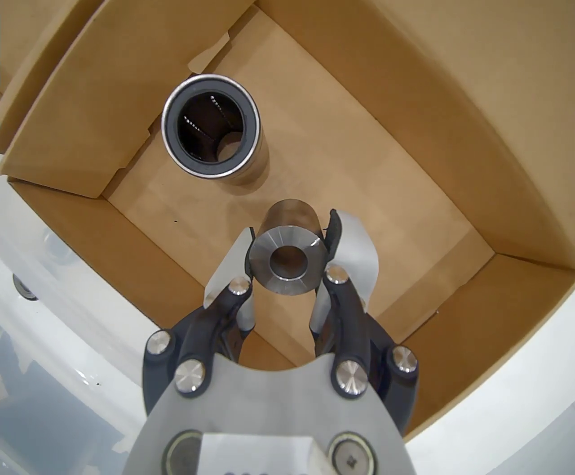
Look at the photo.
Prompt: which one closer to camera, the smooth metal bushing at (288, 266) or the larger linear bearing at (211, 131)? Use a full sentence.
Response: The nearer to the camera, of the smooth metal bushing at (288, 266) and the larger linear bearing at (211, 131), is the smooth metal bushing.

Prompt: What's the minimum gripper opening that fits around the larger linear bearing at (211, 131) (cm)? A rough figure will do. Use a full sentence.
Response: Side to side, the width of the larger linear bearing at (211, 131) is about 5 centimeters.

Prompt: Distance of the larger linear bearing at (211, 131) relative to the smooth metal bushing at (288, 266) (cm)? A rough figure will do. Use a full sentence.
Response: The 3D distance between the smooth metal bushing at (288, 266) and the larger linear bearing at (211, 131) comes to 10 centimeters.

